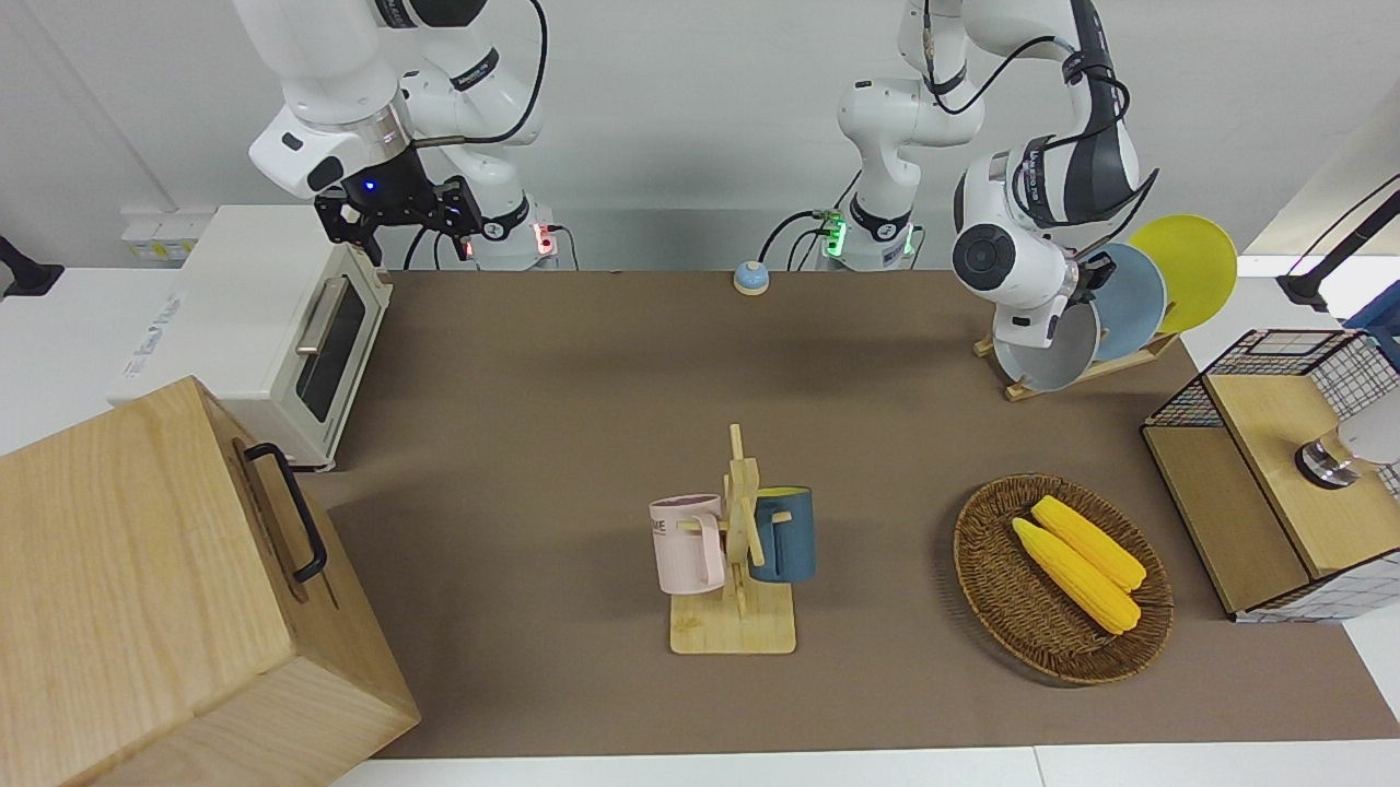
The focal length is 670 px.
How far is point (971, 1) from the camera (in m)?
0.791
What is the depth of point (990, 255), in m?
0.727
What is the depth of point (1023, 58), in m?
0.801
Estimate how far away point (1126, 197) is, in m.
0.697
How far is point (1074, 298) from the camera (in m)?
0.864
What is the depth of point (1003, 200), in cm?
74.4
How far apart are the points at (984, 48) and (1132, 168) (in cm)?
24.7
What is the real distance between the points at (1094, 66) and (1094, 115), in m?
0.055
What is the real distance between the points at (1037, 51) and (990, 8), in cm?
7.4
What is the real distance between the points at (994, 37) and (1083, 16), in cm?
9.5
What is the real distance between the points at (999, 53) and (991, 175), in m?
0.174
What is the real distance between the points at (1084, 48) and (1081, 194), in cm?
16.0
